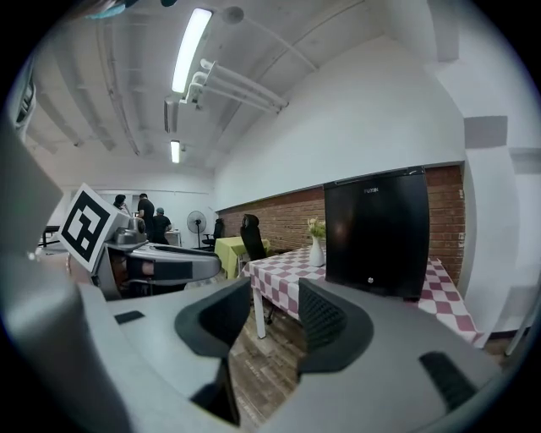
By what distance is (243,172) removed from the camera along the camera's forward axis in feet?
8.917

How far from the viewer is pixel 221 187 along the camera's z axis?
4.021m

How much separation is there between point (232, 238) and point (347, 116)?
7.869 ft

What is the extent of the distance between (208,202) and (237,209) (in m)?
2.147

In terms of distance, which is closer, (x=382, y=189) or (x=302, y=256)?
(x=382, y=189)

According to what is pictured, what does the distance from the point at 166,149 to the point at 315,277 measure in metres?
5.215

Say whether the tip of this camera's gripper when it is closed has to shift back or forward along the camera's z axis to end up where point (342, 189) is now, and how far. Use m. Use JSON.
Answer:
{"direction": "forward", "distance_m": 0.395}

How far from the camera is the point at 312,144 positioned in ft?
4.379

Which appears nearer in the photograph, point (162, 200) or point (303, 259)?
point (303, 259)

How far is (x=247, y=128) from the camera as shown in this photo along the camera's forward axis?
100.34 inches

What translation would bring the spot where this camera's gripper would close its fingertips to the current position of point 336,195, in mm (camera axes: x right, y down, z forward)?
(284, -140, 417)

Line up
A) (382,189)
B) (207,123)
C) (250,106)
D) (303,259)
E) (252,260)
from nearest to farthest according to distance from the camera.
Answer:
(382,189) < (303,259) < (252,260) < (250,106) < (207,123)

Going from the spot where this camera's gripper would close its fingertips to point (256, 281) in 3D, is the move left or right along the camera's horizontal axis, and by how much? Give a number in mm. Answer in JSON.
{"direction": "left", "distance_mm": 116}

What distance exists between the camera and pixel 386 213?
0.376 meters

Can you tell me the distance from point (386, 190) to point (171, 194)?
548.8 centimetres

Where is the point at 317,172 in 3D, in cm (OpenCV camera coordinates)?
(47.5, -46.4, 130.8)

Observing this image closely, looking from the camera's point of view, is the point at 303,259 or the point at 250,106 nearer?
the point at 303,259

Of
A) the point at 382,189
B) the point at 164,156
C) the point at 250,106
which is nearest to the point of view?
the point at 382,189

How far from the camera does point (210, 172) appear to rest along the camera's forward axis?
483.7 cm

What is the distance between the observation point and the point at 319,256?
815 millimetres

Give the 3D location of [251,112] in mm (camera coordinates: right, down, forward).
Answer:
(-428, -2006, 2057)

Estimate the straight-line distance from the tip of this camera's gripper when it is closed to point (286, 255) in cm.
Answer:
107.5

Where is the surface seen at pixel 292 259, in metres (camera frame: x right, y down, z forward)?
(0.160, 0.360, 1.018)

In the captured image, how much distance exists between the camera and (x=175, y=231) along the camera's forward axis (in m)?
3.806

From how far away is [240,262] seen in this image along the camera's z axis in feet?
5.585

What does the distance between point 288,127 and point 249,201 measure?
4.933ft

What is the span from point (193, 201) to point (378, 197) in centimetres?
529.6
